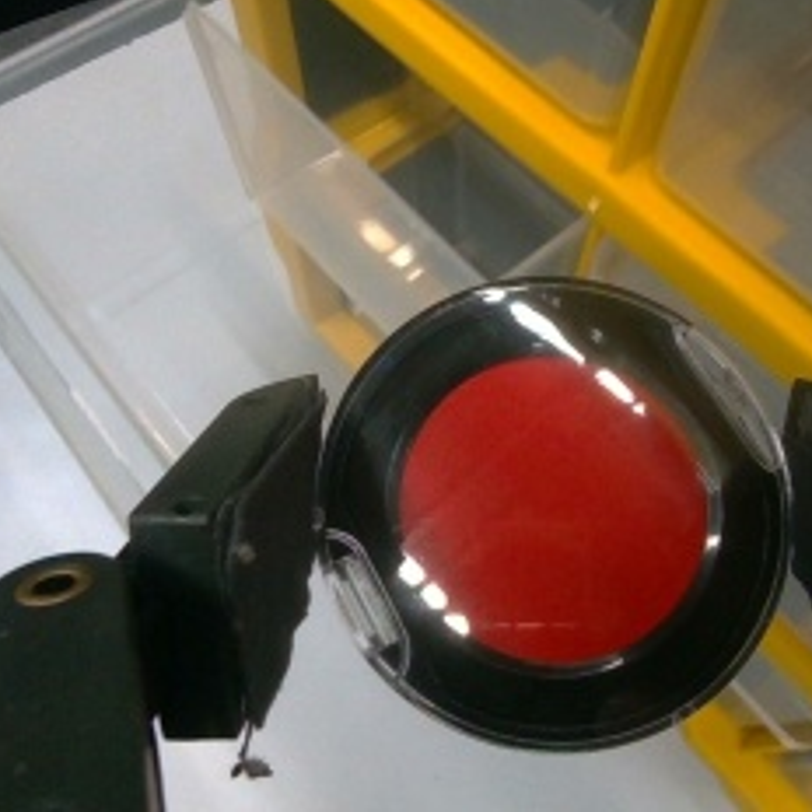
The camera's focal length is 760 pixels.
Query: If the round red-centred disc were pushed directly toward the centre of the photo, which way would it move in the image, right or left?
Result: Left.
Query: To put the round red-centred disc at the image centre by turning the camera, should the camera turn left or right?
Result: Right.
